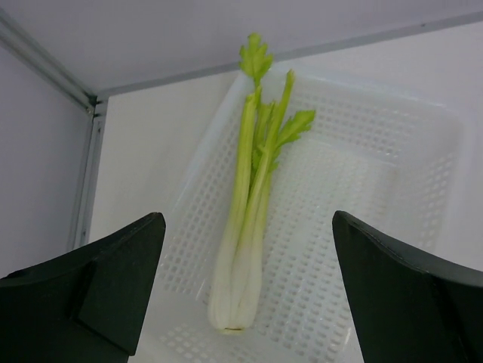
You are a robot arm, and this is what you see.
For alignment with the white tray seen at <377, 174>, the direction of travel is right.
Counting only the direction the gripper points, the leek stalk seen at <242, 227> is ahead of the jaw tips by 107 mm.
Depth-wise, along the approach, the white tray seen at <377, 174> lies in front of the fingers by 175 mm.
